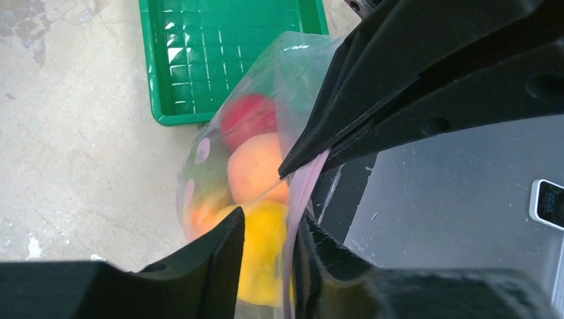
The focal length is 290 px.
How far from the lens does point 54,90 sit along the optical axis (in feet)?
1.21

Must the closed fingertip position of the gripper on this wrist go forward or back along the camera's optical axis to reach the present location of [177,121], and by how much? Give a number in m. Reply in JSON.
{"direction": "forward", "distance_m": 0.190}

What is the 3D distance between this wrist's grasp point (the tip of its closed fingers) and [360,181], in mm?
318

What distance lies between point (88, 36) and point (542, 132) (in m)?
0.79

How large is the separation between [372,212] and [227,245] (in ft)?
1.26

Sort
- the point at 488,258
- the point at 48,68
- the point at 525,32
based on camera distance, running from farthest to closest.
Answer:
the point at 488,258 > the point at 48,68 > the point at 525,32

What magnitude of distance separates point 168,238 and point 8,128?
23.7cm

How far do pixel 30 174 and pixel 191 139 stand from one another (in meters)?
0.20

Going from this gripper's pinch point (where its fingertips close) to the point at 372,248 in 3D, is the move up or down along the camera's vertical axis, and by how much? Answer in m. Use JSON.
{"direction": "down", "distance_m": 0.106}

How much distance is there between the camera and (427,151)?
18.79 inches

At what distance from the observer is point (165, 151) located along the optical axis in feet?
1.27

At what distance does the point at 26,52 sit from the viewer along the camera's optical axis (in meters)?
0.37

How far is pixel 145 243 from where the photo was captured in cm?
36.7

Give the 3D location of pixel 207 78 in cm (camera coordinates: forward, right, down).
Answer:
(41.5, -11.5, -12.2)

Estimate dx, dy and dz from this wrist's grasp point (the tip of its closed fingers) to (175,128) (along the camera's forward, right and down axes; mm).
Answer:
(248, -146, -71)

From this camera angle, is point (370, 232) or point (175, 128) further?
point (370, 232)

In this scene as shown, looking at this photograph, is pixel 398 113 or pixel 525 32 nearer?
pixel 525 32

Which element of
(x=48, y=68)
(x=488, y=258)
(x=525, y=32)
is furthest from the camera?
(x=488, y=258)

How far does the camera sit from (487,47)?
74 millimetres

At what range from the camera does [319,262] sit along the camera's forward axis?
3.03 inches

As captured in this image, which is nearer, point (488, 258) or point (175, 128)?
point (175, 128)

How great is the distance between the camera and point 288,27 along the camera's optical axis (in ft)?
1.50

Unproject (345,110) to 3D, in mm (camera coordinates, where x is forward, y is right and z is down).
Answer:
(107, 22, -19)

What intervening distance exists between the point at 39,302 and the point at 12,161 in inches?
17.42

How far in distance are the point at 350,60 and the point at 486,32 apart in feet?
0.20

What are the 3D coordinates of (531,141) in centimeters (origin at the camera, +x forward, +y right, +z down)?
(53.3, 46.2, -3.9)

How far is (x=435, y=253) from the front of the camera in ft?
1.49
